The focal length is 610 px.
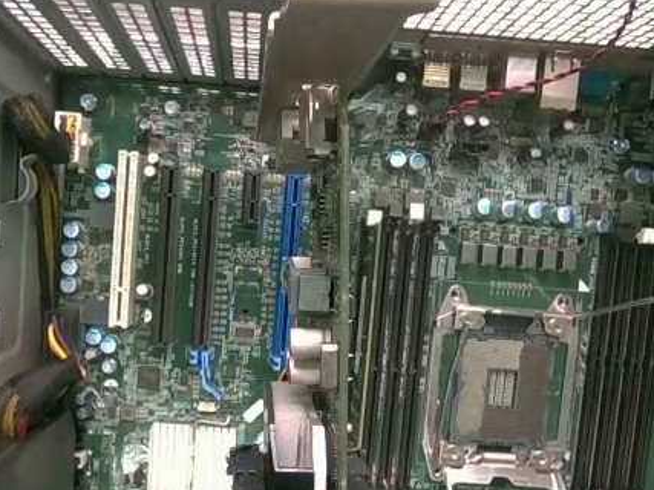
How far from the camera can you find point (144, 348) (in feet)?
0.972

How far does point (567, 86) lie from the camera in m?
0.294

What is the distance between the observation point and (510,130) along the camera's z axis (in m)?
0.321

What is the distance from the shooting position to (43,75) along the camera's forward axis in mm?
276

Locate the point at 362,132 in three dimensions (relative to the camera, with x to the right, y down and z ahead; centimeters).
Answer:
(1.7, -5.6, 31.2)

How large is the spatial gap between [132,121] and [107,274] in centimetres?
7.7

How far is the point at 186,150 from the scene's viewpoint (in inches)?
11.84

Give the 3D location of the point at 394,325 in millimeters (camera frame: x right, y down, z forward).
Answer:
(34, 41, 310)

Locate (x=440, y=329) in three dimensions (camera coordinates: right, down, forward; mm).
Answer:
(57, 44, 314)

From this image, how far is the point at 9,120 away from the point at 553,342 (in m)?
0.275

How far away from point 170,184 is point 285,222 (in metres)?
0.059

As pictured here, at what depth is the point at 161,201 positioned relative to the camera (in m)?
0.292

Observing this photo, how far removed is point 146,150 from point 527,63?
185 mm

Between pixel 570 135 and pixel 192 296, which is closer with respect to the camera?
pixel 192 296

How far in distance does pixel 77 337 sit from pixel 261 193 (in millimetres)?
116

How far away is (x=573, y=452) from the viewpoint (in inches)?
12.73

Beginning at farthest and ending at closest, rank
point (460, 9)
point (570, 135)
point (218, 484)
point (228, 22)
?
point (570, 135) > point (218, 484) > point (460, 9) > point (228, 22)

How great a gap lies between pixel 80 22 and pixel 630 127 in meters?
0.269

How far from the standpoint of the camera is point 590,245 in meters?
0.326

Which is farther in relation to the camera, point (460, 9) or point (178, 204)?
point (178, 204)

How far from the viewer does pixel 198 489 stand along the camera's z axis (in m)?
0.294

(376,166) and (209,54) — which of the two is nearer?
(209,54)

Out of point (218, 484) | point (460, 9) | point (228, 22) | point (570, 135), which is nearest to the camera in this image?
point (228, 22)
